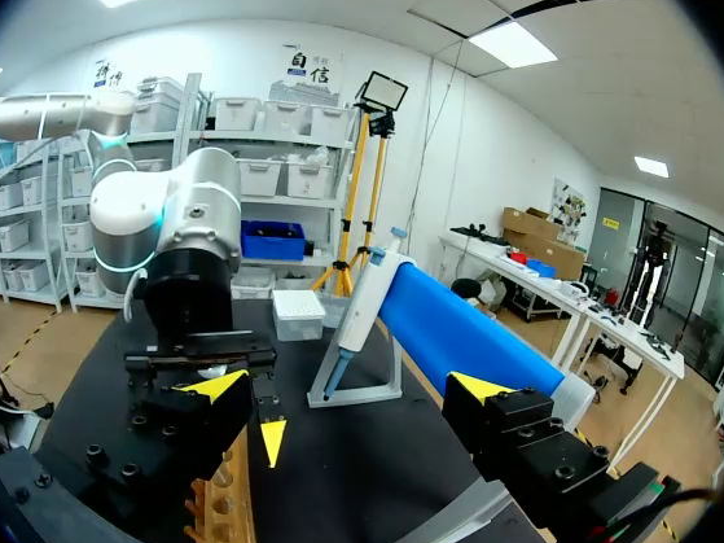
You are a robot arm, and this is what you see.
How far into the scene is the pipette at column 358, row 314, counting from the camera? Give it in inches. Roughly 11.5 inches.
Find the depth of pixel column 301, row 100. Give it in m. Roughly 1.935 meters.
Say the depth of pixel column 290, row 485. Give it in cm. Roughly 25.7 centimeters.
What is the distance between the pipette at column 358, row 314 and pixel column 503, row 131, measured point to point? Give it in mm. Roughly 3431 millimeters.
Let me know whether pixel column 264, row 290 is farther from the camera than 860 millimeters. Yes.
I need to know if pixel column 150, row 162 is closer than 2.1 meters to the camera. Yes.
